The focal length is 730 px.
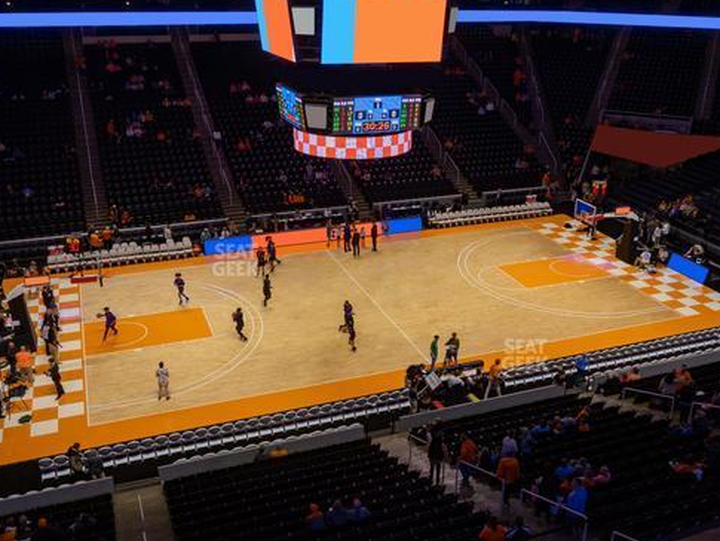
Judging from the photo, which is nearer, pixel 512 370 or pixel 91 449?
pixel 91 449

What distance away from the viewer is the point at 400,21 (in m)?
16.9

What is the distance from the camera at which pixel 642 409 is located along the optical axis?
17805 millimetres

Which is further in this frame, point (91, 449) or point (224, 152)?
point (224, 152)

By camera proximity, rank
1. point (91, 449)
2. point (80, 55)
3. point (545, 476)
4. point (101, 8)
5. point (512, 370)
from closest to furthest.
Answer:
point (545, 476) → point (91, 449) → point (512, 370) → point (101, 8) → point (80, 55)

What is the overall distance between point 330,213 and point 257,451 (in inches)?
754

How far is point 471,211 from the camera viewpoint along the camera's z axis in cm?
3452

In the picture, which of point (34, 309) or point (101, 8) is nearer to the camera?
point (34, 309)

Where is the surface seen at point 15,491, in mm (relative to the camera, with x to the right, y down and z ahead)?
(-7370, 4726, 15865)

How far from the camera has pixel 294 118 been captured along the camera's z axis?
18376mm

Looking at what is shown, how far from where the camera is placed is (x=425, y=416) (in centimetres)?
1757

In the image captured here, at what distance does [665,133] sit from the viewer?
37238 mm

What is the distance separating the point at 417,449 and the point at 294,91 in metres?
9.09

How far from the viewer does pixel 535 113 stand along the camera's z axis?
42715mm

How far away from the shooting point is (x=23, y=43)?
38.7m

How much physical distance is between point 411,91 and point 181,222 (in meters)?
16.5

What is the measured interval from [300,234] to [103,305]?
29.9 feet

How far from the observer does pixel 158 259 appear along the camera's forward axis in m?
29.9

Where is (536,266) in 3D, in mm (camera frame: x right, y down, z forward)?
(6953, -143, 28697)

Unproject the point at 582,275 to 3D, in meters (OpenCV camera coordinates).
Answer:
(8.51, 0.20, 27.80)

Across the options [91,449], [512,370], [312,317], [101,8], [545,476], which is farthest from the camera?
[101,8]

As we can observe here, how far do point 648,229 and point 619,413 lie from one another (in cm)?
1629

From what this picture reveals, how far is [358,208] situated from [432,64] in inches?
657
